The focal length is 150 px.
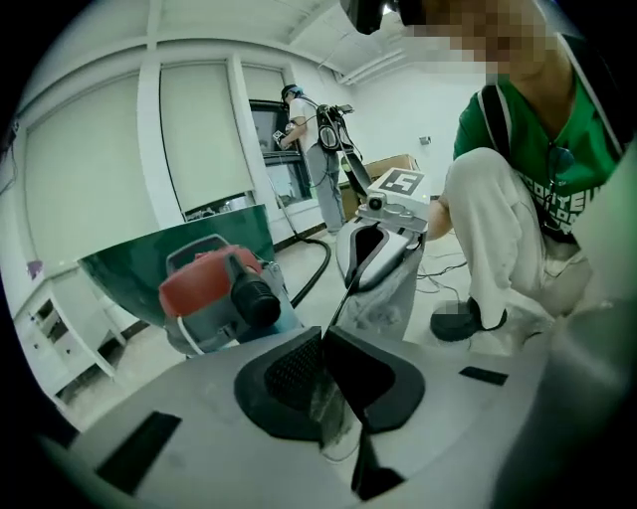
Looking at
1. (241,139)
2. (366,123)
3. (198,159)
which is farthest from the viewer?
(366,123)

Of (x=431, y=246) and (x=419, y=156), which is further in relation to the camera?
(x=419, y=156)

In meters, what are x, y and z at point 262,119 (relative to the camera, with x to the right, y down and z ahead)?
(-0.744, -1.692, 1.453)

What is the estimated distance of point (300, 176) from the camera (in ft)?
6.870

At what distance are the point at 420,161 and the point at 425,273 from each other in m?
2.449

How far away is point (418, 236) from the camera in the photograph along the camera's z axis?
16.7cm

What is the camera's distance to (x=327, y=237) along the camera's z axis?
1650mm

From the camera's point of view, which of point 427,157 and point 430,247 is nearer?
point 430,247

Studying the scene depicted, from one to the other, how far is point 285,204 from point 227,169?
854 millimetres

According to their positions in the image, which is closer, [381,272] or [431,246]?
[381,272]

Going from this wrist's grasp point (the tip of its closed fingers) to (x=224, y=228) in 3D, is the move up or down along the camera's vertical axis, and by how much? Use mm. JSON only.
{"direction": "up", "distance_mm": 188}

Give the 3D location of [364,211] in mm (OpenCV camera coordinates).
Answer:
(63, -62, 211)

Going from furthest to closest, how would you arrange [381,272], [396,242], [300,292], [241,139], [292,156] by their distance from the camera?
[292,156]
[241,139]
[300,292]
[396,242]
[381,272]

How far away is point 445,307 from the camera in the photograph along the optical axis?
42.4 centimetres

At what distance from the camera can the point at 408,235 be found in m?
0.168

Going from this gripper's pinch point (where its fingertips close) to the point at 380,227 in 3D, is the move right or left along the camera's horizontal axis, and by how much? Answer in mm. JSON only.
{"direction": "right", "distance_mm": 70}

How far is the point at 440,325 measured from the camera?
376 mm

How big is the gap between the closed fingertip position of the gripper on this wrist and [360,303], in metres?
0.032

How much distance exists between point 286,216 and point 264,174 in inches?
19.77

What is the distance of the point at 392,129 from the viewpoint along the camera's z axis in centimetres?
206.8

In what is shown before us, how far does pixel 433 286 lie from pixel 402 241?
62.0 cm

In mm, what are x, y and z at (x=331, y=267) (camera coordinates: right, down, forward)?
(72, 97, 1014)

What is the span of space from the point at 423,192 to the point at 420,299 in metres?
0.551

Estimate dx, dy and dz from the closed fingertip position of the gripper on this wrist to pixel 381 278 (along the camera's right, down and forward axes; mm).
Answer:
(51, -29, 30)

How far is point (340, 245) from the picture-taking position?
0.184 m

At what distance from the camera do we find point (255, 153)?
1.304m

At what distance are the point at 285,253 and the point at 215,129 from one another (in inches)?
59.67
